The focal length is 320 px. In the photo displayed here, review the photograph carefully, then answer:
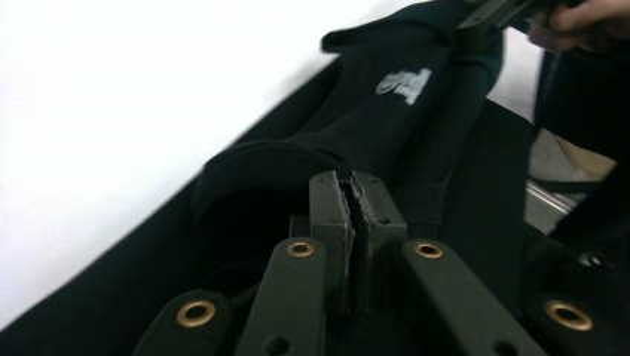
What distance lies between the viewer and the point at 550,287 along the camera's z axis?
30.5 centimetres

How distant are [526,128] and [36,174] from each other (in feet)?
1.285

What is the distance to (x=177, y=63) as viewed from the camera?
0.807 ft

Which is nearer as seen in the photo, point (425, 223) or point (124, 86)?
point (425, 223)

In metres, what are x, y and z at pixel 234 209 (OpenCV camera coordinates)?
(-0.042, 0.016, 0.167)

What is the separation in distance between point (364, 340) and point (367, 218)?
10.4cm

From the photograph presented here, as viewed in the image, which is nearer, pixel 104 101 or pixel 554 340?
pixel 554 340

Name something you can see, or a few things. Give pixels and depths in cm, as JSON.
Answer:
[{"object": "cloth", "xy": [387, 125], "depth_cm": 16.2}]

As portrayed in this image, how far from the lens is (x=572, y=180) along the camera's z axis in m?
1.379

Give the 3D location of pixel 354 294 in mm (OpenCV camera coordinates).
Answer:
(10, 31, 84)

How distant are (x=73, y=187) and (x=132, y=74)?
97 mm

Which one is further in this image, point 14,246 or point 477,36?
point 477,36

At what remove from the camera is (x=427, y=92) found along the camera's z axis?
180mm

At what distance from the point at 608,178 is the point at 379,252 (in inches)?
20.34

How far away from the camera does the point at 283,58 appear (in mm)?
284

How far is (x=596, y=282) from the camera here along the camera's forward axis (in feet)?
0.899

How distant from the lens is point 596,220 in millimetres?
428

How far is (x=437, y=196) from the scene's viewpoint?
0.142 meters
